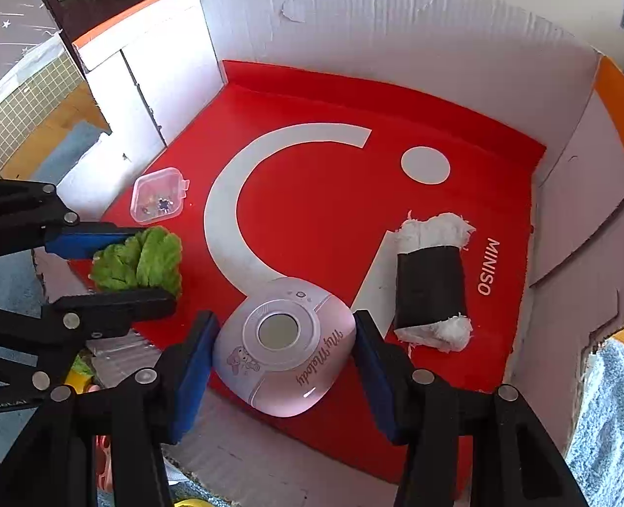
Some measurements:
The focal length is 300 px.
Check which of the open cardboard box at (382,25) and the point at (494,360) is farther from the camera. Use a full sentence. -> The open cardboard box at (382,25) is the more distant one.
If I'm looking through this camera, how far away is the spot at (142,261)? Tell me briefly. -> Its depth is about 12.2 cm.
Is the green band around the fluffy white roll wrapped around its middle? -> The band is around its middle, but it's black, not green.
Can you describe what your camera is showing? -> Black gripper jaws reach into an open cardboard box with a red MINISO-printed bottom, along with a rounded pink device, a ruffled green item, a small clear case and a white roll with a dark band.
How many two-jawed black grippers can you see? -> I can see two black grippers.
